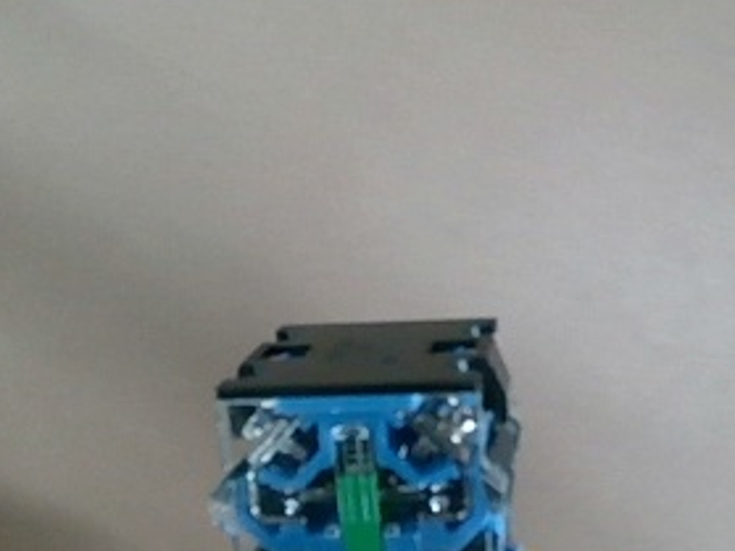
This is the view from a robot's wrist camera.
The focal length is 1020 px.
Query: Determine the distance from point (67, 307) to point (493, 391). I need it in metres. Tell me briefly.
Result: About 0.273 m apart.
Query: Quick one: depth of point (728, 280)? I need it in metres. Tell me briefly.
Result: 0.343 m from the camera.
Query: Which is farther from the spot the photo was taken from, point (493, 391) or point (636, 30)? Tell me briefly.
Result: Point (636, 30), I'd say.
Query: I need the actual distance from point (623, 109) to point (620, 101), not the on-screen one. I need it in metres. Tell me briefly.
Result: Estimated: 0.003 m.
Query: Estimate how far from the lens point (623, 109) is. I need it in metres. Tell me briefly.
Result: 0.351 m, roughly.
